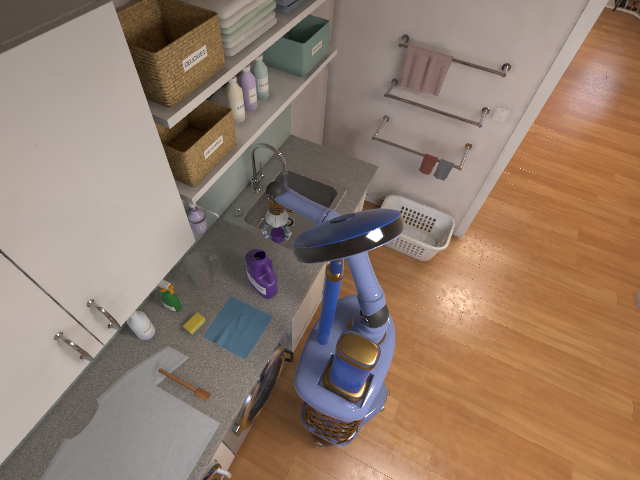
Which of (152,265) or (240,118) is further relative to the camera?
(240,118)

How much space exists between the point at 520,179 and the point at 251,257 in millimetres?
3140

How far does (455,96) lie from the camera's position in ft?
7.71

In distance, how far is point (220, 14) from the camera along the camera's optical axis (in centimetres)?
107.4

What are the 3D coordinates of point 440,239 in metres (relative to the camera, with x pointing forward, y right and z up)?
(3.055, 0.984, 0.004)

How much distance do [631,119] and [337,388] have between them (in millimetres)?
5070

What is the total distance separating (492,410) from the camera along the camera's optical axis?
2.37 metres

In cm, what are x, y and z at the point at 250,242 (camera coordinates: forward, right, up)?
(190.4, -35.4, -1.3)

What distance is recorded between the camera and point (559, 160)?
3873 mm

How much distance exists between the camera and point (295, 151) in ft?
7.66

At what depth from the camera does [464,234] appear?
3.21 meters

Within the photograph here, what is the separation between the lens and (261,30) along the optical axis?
125.3cm

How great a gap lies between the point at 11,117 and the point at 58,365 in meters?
0.59

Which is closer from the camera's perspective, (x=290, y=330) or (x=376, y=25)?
(x=290, y=330)

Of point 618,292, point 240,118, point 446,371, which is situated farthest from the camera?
point 618,292

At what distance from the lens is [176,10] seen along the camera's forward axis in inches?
42.17

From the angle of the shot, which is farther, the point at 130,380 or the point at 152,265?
the point at 130,380

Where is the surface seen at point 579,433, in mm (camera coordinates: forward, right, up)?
(2318, 1607, -1198)

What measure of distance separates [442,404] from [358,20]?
244.0 cm

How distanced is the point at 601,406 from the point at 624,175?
2.55m

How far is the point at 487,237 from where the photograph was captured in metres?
3.20

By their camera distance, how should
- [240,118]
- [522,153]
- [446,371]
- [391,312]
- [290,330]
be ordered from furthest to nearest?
[522,153]
[391,312]
[446,371]
[290,330]
[240,118]

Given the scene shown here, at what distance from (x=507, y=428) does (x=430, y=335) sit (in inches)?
27.59
